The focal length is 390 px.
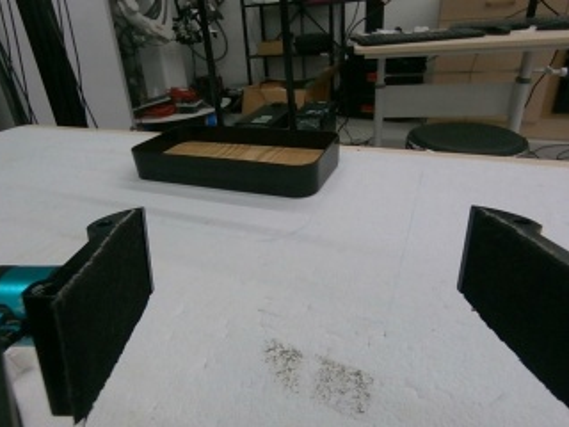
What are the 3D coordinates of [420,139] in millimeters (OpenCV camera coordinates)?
(390, -213, 1133)

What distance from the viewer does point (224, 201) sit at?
13.31 inches

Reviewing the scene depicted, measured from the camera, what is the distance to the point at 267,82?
3049 millimetres

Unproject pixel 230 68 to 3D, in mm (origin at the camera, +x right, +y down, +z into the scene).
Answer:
(-484, -1286, 3399)

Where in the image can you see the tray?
[239,159]

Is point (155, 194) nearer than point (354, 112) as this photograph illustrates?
Yes

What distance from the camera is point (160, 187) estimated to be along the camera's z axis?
373mm

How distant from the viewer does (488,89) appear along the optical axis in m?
1.764

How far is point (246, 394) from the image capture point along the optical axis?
0.550 feet

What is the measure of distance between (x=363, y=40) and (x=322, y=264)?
1394 millimetres

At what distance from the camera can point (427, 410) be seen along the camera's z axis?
0.159m

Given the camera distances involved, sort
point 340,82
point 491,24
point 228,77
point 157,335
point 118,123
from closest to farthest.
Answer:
point 157,335 < point 491,24 < point 118,123 < point 340,82 < point 228,77

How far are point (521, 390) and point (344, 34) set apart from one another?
3.115m

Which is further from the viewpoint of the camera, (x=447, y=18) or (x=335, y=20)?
(x=335, y=20)

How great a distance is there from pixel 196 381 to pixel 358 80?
286.1 cm

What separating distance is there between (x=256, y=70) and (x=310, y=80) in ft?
2.699

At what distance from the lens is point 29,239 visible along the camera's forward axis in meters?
0.297

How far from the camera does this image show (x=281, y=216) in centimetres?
30.8
